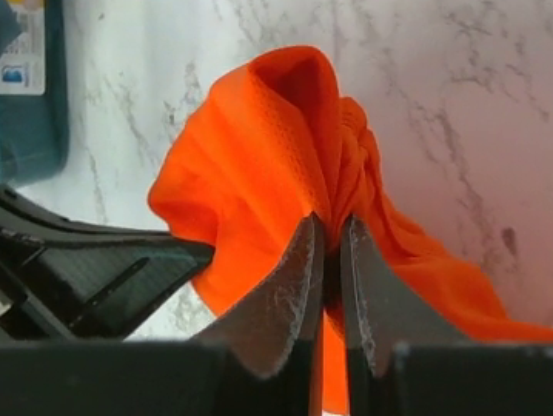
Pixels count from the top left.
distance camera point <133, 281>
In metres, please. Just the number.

0.329

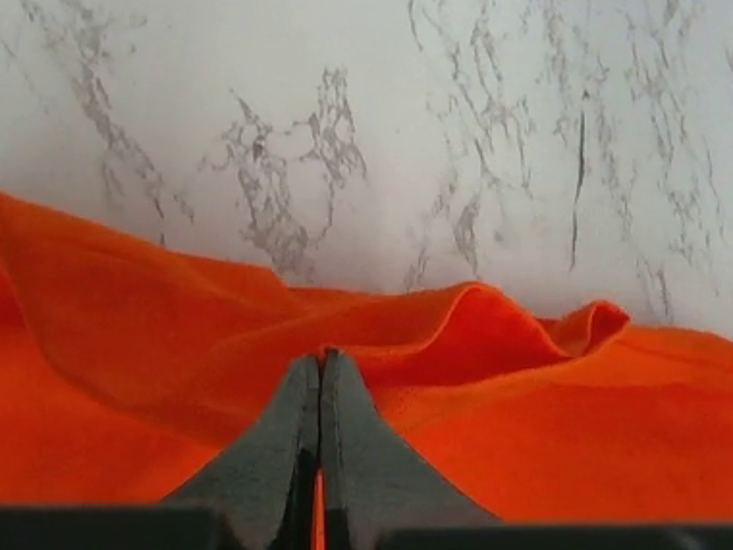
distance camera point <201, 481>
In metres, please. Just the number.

0.086

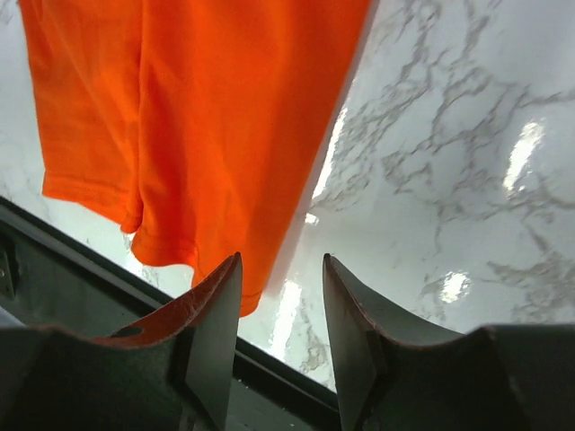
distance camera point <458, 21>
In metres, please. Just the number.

0.120

